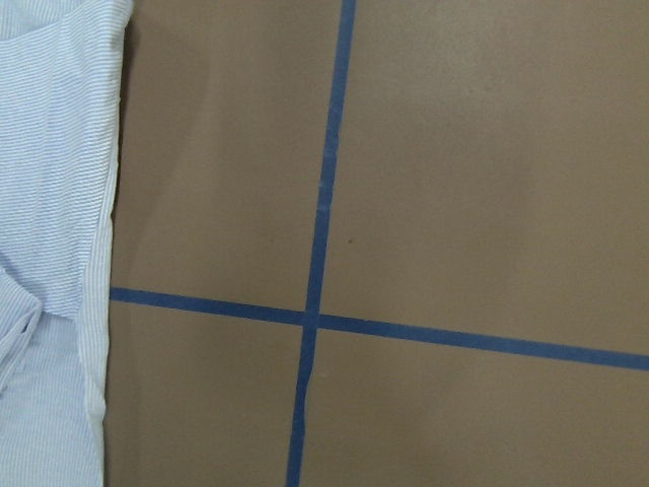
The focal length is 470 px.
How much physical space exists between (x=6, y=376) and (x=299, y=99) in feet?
0.951

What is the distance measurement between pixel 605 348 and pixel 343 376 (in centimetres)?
17.0

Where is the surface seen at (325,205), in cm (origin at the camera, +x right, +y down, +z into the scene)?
(-0.1, -2.5, 32.3)

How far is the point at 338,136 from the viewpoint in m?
0.323

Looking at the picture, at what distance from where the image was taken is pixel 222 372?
328 millimetres

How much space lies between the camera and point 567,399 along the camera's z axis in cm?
30.2

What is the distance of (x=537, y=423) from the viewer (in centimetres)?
30.4

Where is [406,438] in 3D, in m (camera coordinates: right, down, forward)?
(0.054, 0.131, 0.313)

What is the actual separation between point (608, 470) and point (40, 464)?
0.392 meters

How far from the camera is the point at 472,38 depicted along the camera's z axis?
1.030 ft

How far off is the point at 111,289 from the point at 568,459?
0.331 m

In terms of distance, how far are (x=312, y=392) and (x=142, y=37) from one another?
0.922 ft

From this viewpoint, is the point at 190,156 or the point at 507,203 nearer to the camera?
the point at 507,203

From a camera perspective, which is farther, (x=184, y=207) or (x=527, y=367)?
(x=184, y=207)

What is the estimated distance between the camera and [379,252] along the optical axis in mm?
318

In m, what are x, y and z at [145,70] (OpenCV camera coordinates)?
(-0.130, -0.124, 0.339)

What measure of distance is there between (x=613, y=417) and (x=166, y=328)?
30.3 centimetres

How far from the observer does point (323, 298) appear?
0.321m

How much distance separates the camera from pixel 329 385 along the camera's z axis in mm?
319

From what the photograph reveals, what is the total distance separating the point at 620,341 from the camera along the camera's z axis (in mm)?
299

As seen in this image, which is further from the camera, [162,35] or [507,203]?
[162,35]
